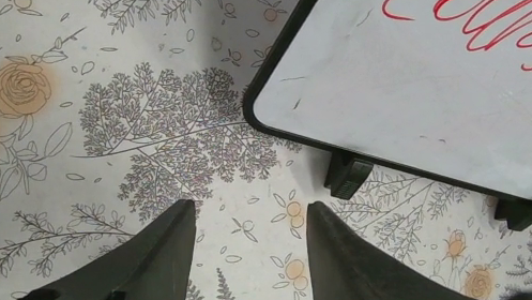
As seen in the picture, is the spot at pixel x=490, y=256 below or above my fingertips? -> Below
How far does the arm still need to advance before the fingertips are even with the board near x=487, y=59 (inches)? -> 3.7 inches
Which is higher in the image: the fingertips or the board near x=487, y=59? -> The board near x=487, y=59
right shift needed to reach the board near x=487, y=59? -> Yes
